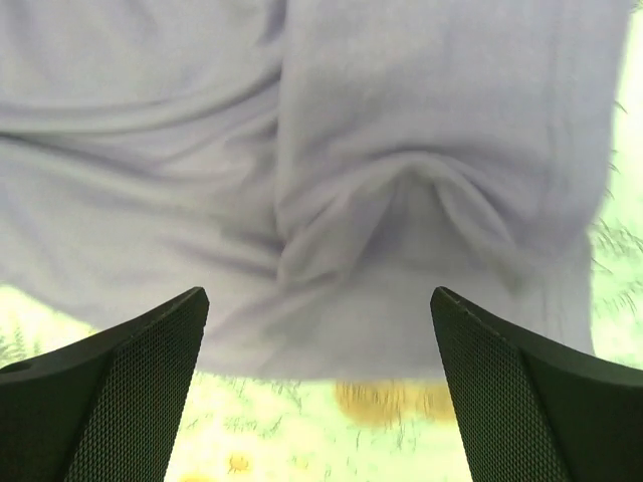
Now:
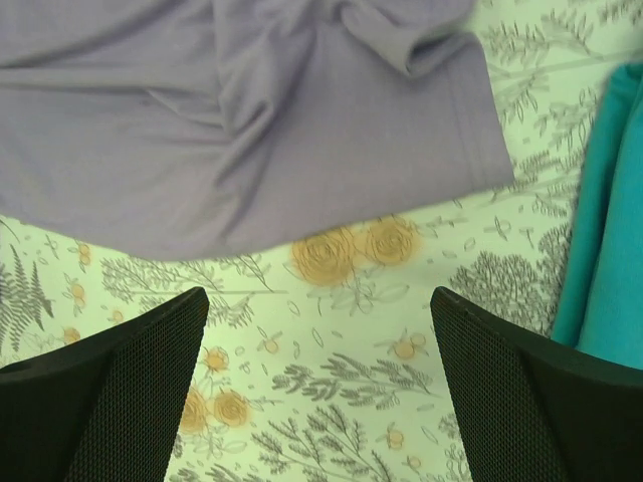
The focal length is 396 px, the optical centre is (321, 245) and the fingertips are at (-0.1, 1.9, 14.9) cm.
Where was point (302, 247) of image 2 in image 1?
[347, 385]
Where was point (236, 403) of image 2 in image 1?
out of view
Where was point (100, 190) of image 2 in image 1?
[118, 283]
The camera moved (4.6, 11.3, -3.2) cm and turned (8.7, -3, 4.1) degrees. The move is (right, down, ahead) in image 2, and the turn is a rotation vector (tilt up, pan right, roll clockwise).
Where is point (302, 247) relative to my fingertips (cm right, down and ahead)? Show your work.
Match in image 1: (347, 385)
Lens distortion: small
Without the rotation = (347, 385) rotated by (-8.7, 3, -4.1) degrees = (383, 455)
Shift in y = 455 − 247 = 208 px
Pixels from centre = 455 − 245 = 210 px
Depth = (focal length × move down − pixels from centre × move ahead) / shift = (396 × 11.3 − 210 × (-3.2)) / 208 = (4474.8 − (-672)) / 208 = 5146.8 / 208 = 24.7 cm
Right of the camera = (x − centre x) × depth / focal length = (302 − 321) × 24.7 / 396 = -1.2 cm
Down from the camera = (y − centre y) × depth / focal length = (247 − 245) × 24.7 / 396 = 0.1 cm
From the fingertips = (right, down, depth) − fingertips = (-1.2, 0.1, 24.7) − (-0.1, 1.9, 14.9) = (-1.1, -1.8, 9.8) cm
Between the fingers? no
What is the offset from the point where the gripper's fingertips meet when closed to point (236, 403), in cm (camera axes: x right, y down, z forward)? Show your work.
Match in image 1: out of view, so can't triangulate
Estimated depth ≈ 28.5 cm
Right of the camera = (x − centre x) × depth / focal length = (236 − 321) × 28.5 / 396 = -6.1 cm
Down from the camera = (y − centre y) × depth / focal length = (403 − 245) × 28.5 / 396 = 11.4 cm
From the fingertips = (right, down, depth) − fingertips = (-6.1, 11.4, 28.5) − (-0.1, 1.9, 14.9) = (-6.0, 9.5, 13.6) cm
Between the fingers? no
